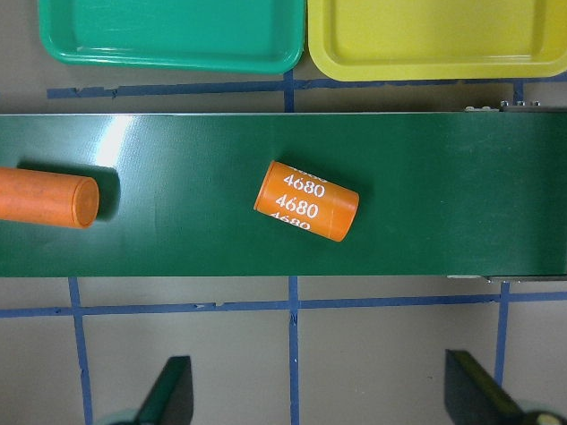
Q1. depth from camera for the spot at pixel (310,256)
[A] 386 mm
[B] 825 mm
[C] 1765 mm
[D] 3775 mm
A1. A

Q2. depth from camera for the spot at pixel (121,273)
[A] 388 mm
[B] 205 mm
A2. A

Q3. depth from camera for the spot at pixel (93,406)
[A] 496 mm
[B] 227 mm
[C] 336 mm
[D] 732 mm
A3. A

